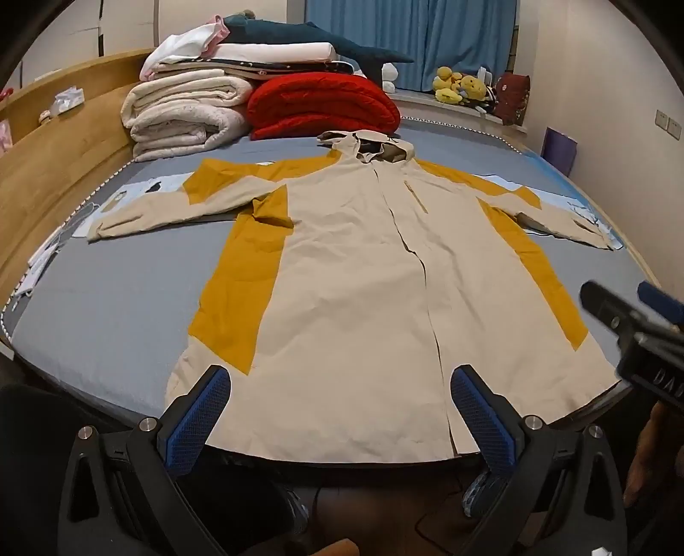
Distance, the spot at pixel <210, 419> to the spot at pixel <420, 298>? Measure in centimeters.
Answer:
29.4 cm
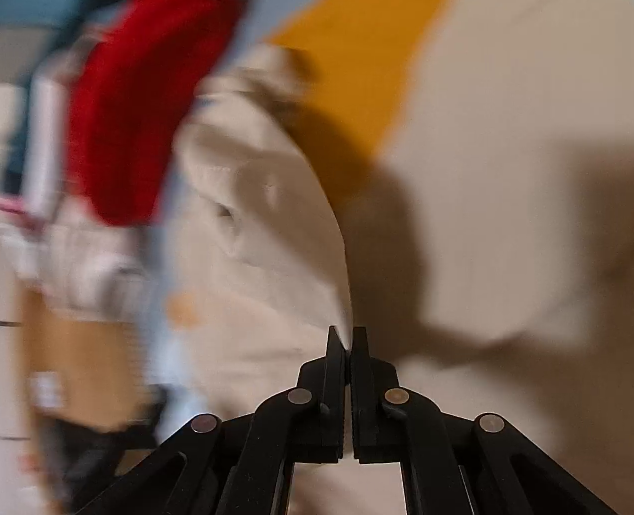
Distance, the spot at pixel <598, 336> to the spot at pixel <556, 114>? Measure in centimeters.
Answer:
8.9 cm
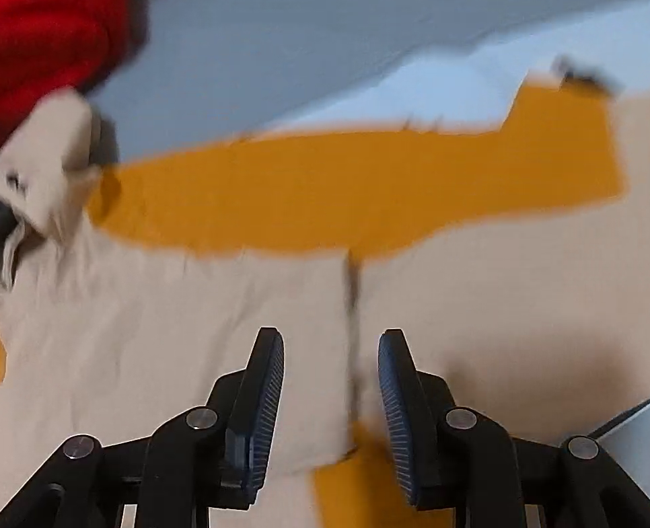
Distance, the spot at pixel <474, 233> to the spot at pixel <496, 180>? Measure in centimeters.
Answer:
4.1 cm
